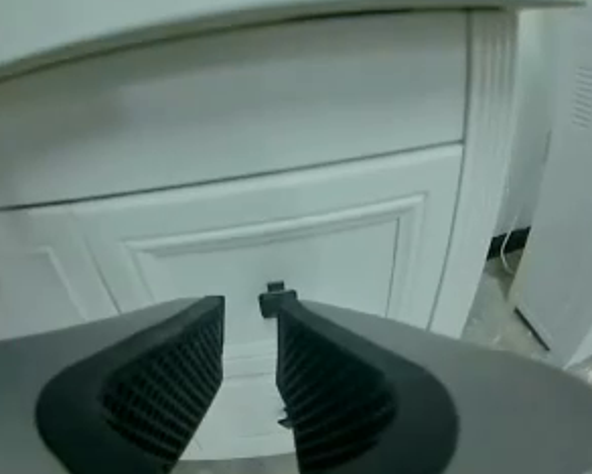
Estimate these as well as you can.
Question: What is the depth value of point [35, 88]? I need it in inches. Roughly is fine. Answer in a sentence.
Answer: The distance from the camera to point [35, 88] is 5 in.

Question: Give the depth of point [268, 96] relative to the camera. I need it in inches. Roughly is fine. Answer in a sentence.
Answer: The camera is separated from point [268, 96] by 6 in.

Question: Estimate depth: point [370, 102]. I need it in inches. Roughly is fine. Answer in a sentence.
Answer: Point [370, 102] is at a depth of 7 in.

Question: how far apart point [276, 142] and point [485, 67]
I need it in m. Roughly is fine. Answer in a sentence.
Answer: A straight line from point [276, 142] to point [485, 67] would be 0.15 m long.

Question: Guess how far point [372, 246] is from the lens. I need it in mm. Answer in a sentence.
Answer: Point [372, 246] is at a depth of 242 mm.

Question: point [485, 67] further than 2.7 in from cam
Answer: Yep.

